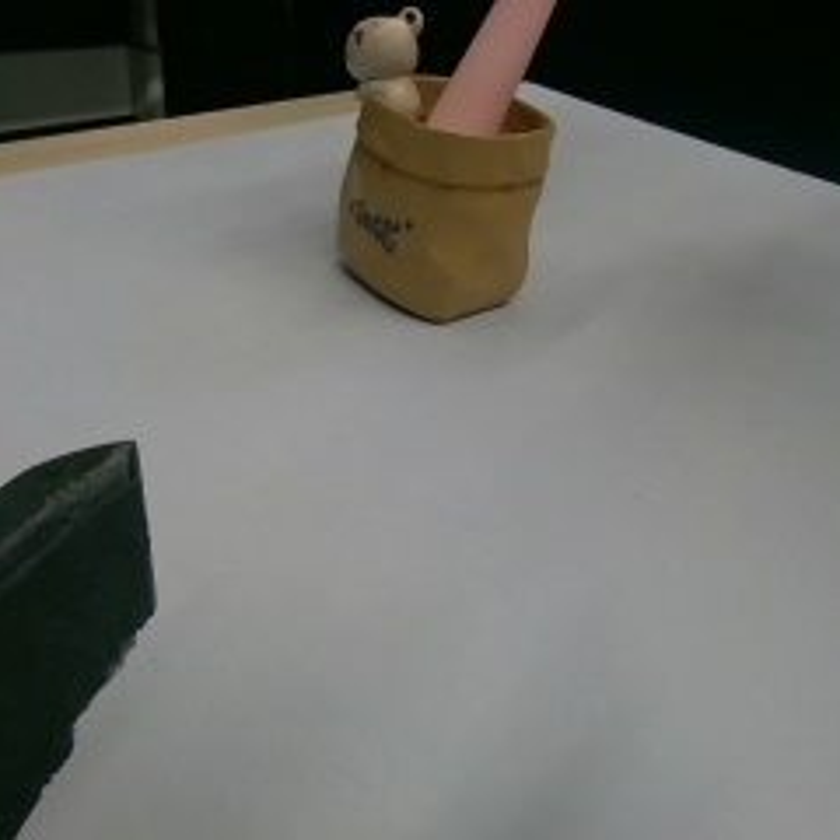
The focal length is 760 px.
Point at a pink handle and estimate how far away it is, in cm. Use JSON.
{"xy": [470, 113], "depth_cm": 28.6}
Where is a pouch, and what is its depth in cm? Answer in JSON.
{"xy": [439, 197], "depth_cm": 27.9}
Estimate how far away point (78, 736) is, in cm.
15.6
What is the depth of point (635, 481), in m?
0.253
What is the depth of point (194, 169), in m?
0.404
